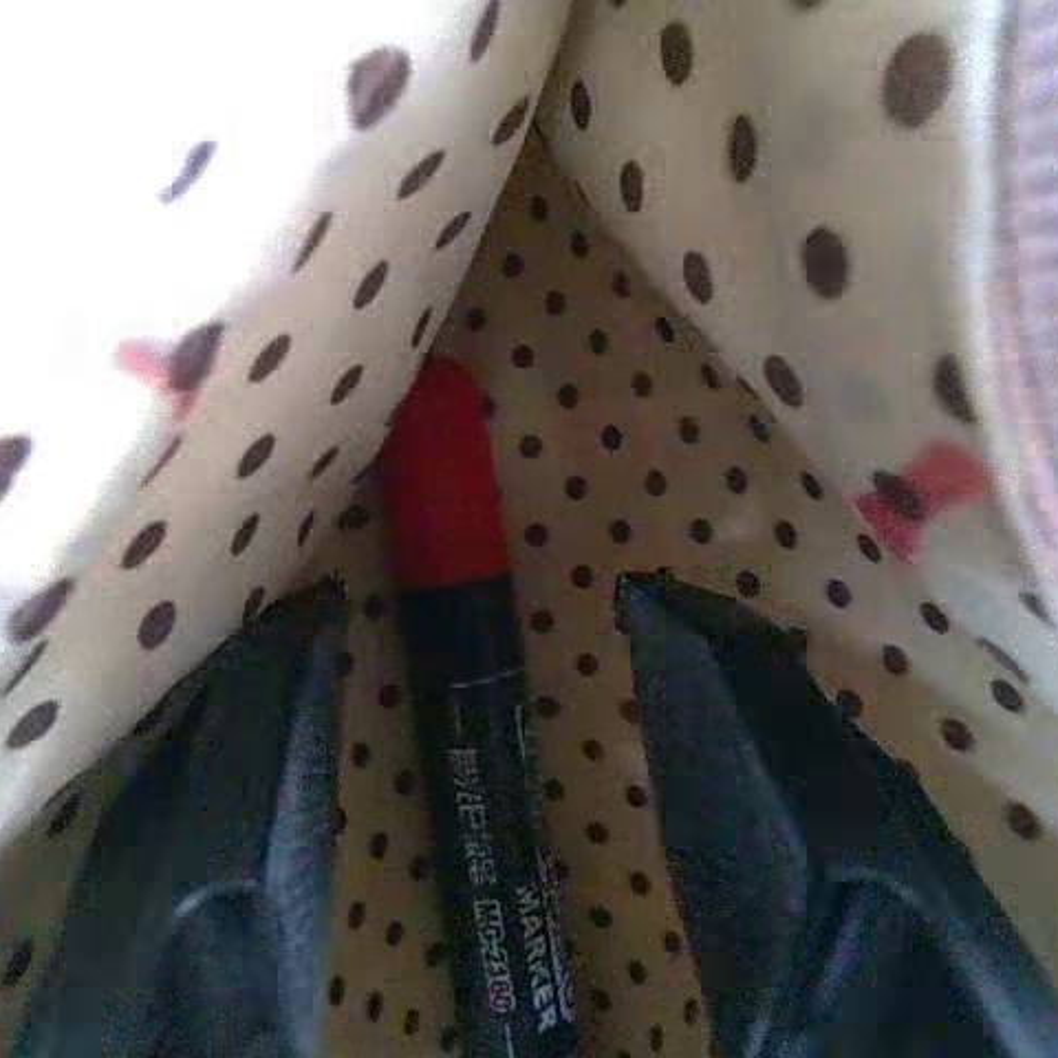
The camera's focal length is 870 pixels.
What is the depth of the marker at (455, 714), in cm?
12.4
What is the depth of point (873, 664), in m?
0.107
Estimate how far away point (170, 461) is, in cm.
6.6
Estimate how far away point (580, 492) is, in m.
0.126
